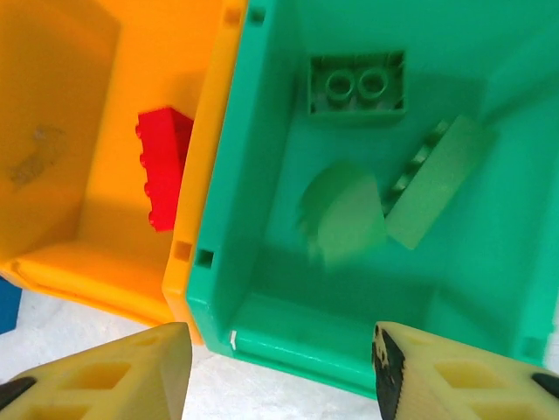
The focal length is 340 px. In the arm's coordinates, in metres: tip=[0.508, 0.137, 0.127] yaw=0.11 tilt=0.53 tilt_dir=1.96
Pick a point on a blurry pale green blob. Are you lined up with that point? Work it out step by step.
Blurry pale green blob: at (341, 213)
Where the gripper would land: (308, 281)
Error right in the picture ≈ 0.018 m
Error up in the picture ≈ 0.037 m
Picture right, in the arm's axes = (cos(yaw), sin(yaw)) = (cos(0.11), sin(0.11)) = (0.994, 0.110)
Picture up, in the arm's axes = (-sin(yaw), cos(yaw)) = (-0.110, 0.994)
Move = error right · picture right + error up · picture up = 0.018 · (0.994, 0.110) + 0.037 · (-0.110, 0.994) = (0.014, 0.039) m
Goal = tip + move = (0.508, 0.137) + (0.014, 0.039) = (0.522, 0.176) m
Distance to move = √(0.014² + 0.039²) = 0.041 m
Lined up (within 0.02 m)? 0.041 ≥ 0.02, so no
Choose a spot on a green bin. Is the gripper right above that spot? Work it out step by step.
Green bin: at (263, 288)
Where the gripper would land: (308, 281)
Error right in the picture ≈ -0.027 m
Error up in the picture ≈ -0.004 m
Picture right, in the arm's axes = (cos(yaw), sin(yaw)) = (cos(0.11), sin(0.11)) = (0.994, 0.110)
Picture up, in the arm's axes = (-sin(yaw), cos(yaw)) = (-0.110, 0.994)
Move = error right · picture right + error up · picture up = -0.027 · (0.994, 0.110) + (-0.004) · (-0.110, 0.994) = (-0.026, -0.007) m
Goal = tip + move = (0.508, 0.137) + (-0.026, -0.007) = (0.482, 0.130) m
Distance to move = √((-0.026)² + (-0.007)²) = 0.027 m
Lined up (within 0.02 m)? 0.027 ≥ 0.02, so no
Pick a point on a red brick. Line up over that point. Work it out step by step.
Red brick: at (162, 165)
Where the gripper would land: (308, 281)
Error right in the picture ≈ -0.073 m
Error up in the picture ≈ 0.063 m
Picture right, in the arm's axes = (cos(yaw), sin(yaw)) = (cos(0.11), sin(0.11)) = (0.994, 0.110)
Picture up, in the arm's axes = (-sin(yaw), cos(yaw)) = (-0.110, 0.994)
Move = error right · picture right + error up · picture up = -0.073 · (0.994, 0.110) + 0.063 · (-0.110, 0.994) = (-0.079, 0.055) m
Goal = tip + move = (0.508, 0.137) + (-0.079, 0.055) = (0.429, 0.192) m
Distance to move = √((-0.079)² + 0.055²) = 0.096 m
Already lined up (within 0.02 m)? 0.096 ≥ 0.02, so no
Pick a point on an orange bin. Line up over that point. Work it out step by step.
Orange bin: at (70, 131)
Where the gripper would land: (308, 281)
Error right in the picture ≈ -0.134 m
Error up in the picture ≈ 0.087 m
Picture right, in the arm's axes = (cos(yaw), sin(yaw)) = (cos(0.11), sin(0.11)) = (0.994, 0.110)
Picture up, in the arm's axes = (-sin(yaw), cos(yaw)) = (-0.110, 0.994)
Move = error right · picture right + error up · picture up = -0.134 · (0.994, 0.110) + 0.087 · (-0.110, 0.994) = (-0.143, 0.072) m
Goal = tip + move = (0.508, 0.137) + (-0.143, 0.072) = (0.365, 0.209) m
Distance to move = √((-0.143)² + 0.072²) = 0.160 m
Already lined up (within 0.02 m)? 0.160 ≥ 0.02, so no
